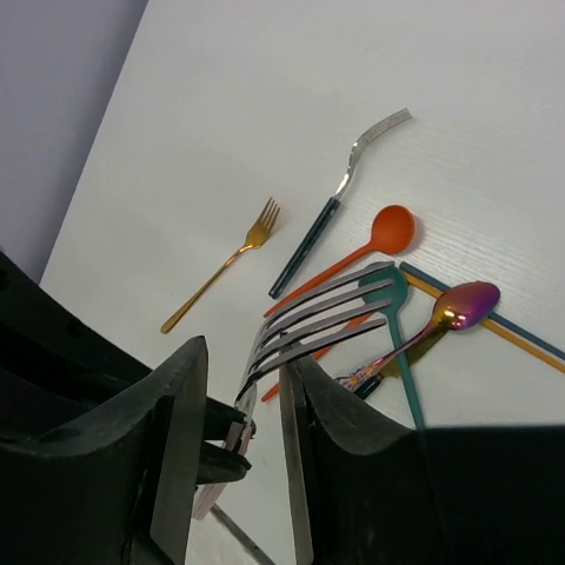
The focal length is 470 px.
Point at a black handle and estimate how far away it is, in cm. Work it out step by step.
Location: (333, 203)
Endpoints: (272, 297), (336, 199)
Span in pixels = √((336 - 272)² + (297 - 199)²) = 117 px
Actual span ≈ 11.4 cm
Depth = focal length · actual span / span in pixels = 470 · 11.4 / 117 = 45.8 cm
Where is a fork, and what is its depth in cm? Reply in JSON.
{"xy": [260, 232], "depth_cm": 48.8}
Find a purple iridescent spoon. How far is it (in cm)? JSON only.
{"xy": [462, 306], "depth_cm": 36.0}
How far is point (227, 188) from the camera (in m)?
0.52
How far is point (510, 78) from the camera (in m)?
0.37
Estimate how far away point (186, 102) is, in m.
0.57
